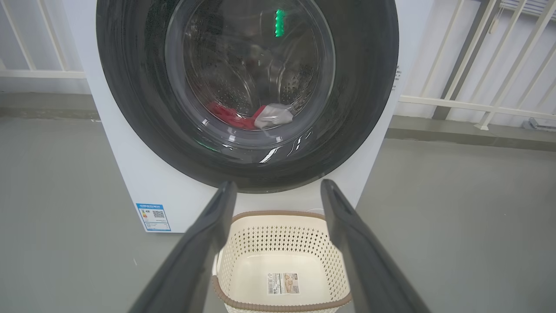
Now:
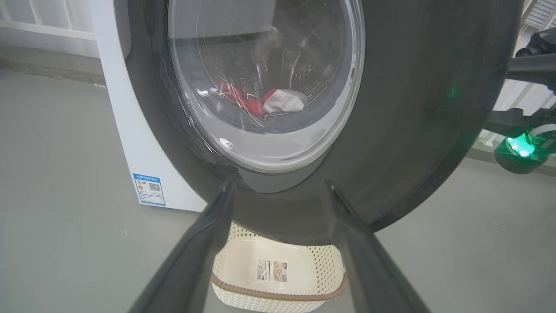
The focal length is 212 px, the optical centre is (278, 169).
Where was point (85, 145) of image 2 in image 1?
[87, 180]
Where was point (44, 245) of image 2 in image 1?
[57, 284]
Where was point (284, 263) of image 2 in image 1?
[294, 274]
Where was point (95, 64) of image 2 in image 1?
[88, 100]
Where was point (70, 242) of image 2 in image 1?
[81, 278]
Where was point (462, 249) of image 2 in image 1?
[471, 237]
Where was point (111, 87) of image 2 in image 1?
[104, 121]
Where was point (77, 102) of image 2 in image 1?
[76, 139]
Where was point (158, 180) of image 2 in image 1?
[161, 207]
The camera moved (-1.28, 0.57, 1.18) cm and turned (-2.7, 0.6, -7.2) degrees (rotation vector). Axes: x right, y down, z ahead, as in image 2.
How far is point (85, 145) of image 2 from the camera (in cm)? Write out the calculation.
Same point in image 1: (87, 180)
Lens distortion: too large to triangulate
Depth ≈ 80.5 cm
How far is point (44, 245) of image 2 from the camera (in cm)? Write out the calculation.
Same point in image 1: (57, 284)
Lens distortion: too large to triangulate
Depth ≈ 50.0 cm
